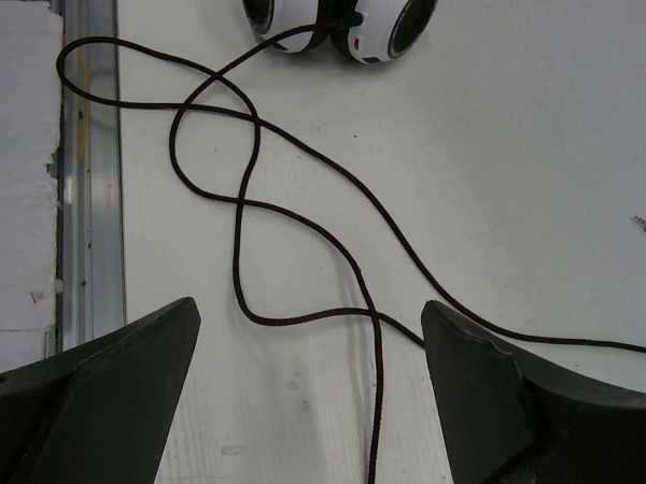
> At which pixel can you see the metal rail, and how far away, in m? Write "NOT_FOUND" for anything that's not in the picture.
x=89, y=215, 0.29 m
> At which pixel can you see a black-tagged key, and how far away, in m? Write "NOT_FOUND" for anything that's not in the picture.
NOT_FOUND
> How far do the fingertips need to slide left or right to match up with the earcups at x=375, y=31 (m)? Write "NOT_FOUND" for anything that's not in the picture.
0.04 m right
